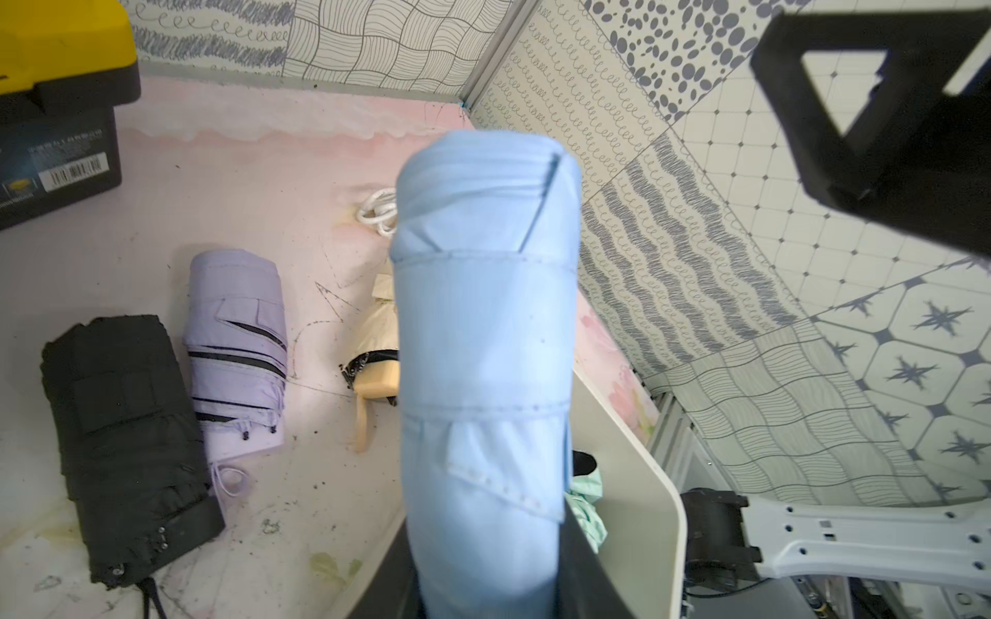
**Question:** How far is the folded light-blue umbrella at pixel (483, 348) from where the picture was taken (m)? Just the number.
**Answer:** 0.060

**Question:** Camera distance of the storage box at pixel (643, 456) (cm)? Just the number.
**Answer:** 34.3

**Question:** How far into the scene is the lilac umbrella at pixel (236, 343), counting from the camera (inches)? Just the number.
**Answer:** 10.9

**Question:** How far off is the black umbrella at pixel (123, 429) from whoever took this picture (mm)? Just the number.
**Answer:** 218

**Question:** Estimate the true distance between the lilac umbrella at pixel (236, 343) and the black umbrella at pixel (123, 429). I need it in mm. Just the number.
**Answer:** 79

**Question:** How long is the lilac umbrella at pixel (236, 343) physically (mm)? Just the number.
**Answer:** 161

